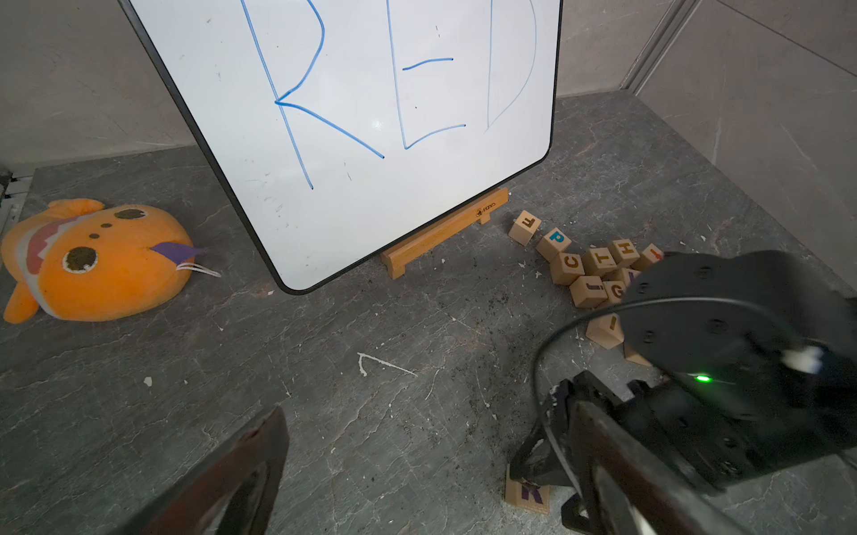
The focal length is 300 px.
1. Would it be wrong to say the orange plush toy at (x=96, y=264) is in the left half of the picture?
A) yes B) no
B)
2. Annotating this image, I draw a line starting at the orange plush toy at (x=96, y=264) and ending at the gripper. Does it head right or left?
A) right B) left
A)
